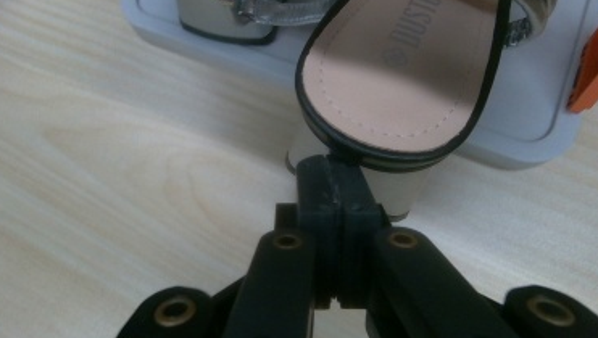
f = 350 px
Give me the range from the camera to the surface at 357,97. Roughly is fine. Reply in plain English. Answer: The range from the camera to the surface at 357,97 is 4in.
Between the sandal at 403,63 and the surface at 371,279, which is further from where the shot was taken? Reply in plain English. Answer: Comparing how far the surface at 371,279 and the sandal at 403,63 are from the camera, the farther is the sandal at 403,63.
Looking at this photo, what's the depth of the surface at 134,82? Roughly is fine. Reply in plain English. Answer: The surface at 134,82 sits 8in from the camera.
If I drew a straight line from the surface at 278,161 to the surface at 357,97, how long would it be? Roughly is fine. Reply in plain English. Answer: The surface at 278,161 and the surface at 357,97 are 3in apart.
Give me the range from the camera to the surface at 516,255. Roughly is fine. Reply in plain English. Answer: In this image, the depth of the surface at 516,255 is roughly 6in.
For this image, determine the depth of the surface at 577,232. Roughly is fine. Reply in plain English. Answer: The surface at 577,232 has a depth from the camera of 6in.
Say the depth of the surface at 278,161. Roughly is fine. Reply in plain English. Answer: Along the camera's viewing axis, the surface at 278,161 is 7in out.
